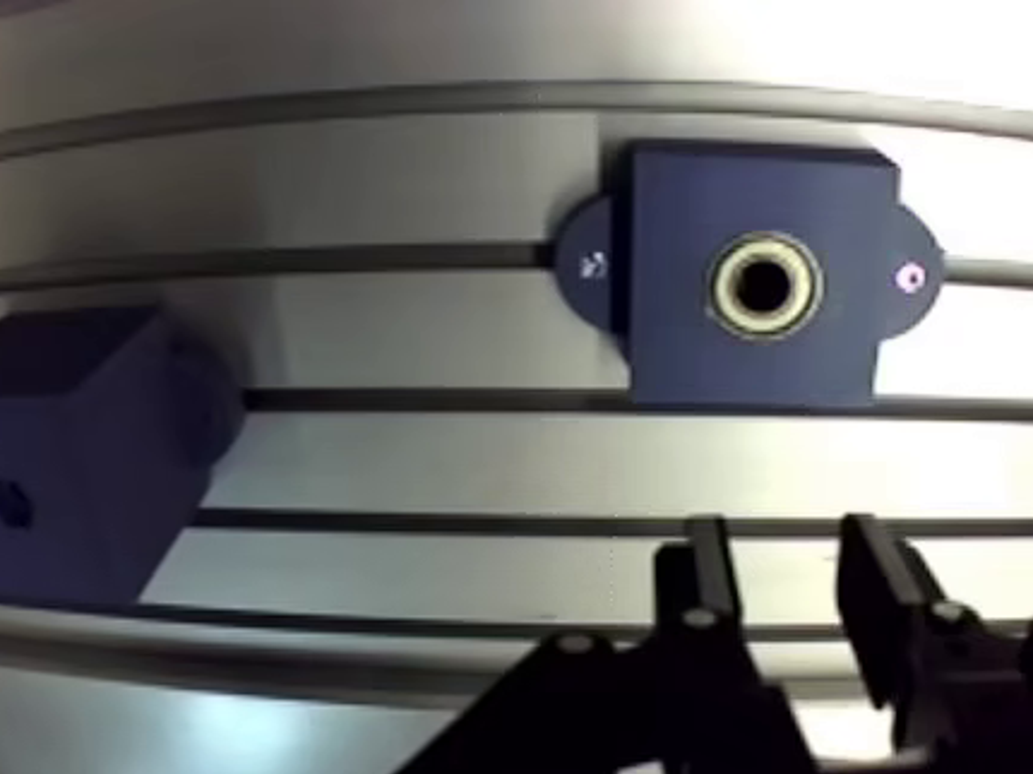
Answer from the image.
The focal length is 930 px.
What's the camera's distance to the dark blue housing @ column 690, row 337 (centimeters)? 26.3 cm
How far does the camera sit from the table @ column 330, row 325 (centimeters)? 28.9 cm
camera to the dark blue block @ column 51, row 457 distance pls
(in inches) 9.1 in
